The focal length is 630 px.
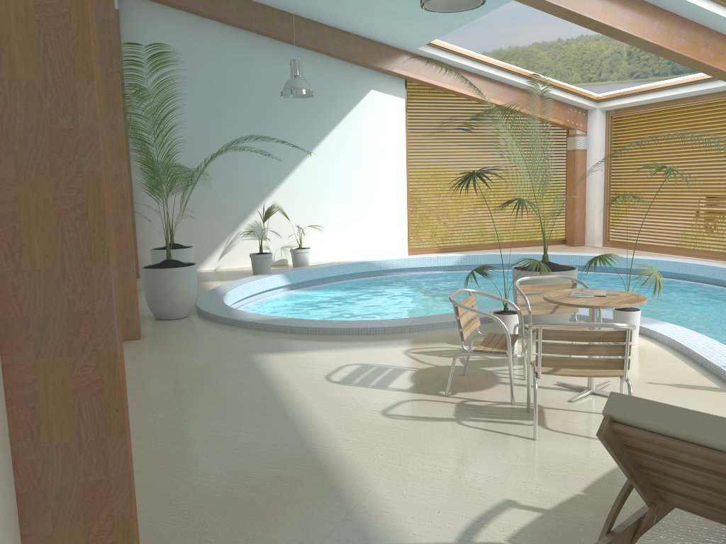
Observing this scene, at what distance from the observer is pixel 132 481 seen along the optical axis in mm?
1981

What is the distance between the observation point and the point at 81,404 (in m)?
1.79

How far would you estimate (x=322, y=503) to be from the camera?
3.13 m

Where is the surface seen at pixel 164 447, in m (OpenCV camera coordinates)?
(-1.22, 1.08, 3.86)

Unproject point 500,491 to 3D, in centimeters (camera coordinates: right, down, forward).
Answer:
(70, 112, 319)

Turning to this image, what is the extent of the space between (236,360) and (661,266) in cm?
851

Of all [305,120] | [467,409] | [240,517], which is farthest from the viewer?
[305,120]

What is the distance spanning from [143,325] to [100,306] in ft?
19.3

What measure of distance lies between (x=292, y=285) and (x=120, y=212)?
4915 mm

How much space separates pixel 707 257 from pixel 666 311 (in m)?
3.94

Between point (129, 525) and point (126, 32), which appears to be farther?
point (126, 32)

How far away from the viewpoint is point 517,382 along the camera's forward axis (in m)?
4.89

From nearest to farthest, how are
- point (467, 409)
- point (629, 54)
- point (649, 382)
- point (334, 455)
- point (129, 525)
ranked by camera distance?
point (129, 525)
point (334, 455)
point (467, 409)
point (649, 382)
point (629, 54)

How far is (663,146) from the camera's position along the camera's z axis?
1271cm

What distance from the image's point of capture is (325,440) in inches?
153

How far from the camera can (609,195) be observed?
14.0 meters

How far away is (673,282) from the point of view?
10.8 metres

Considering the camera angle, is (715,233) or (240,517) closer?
(240,517)

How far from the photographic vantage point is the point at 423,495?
10.4 ft

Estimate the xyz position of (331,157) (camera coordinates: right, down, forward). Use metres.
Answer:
(-0.63, -2.29, 12.56)

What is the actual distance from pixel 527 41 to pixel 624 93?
709cm

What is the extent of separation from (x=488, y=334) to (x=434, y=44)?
8.77 m

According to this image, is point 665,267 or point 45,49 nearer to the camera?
point 45,49
